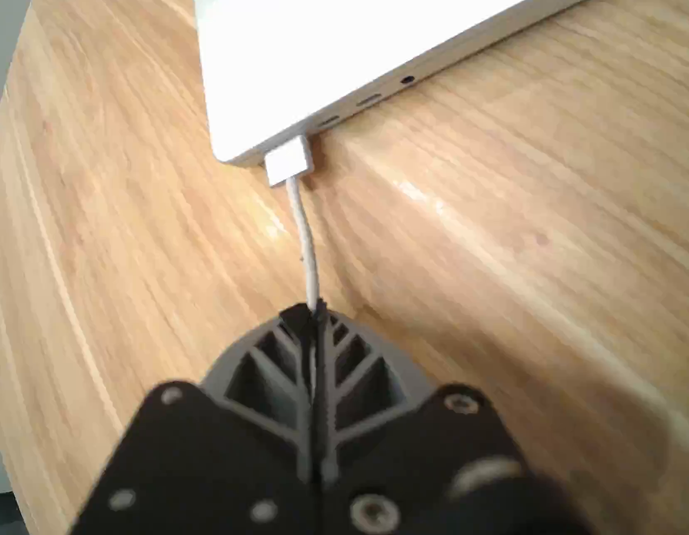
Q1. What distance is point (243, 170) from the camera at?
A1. 15.5cm.

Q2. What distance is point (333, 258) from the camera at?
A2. 13.2cm.

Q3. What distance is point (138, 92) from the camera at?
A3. 20.1cm.

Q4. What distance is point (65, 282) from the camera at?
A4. 25.6cm.

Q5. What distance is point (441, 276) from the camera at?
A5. 11.3cm.

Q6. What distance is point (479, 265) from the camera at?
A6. 10.7cm.

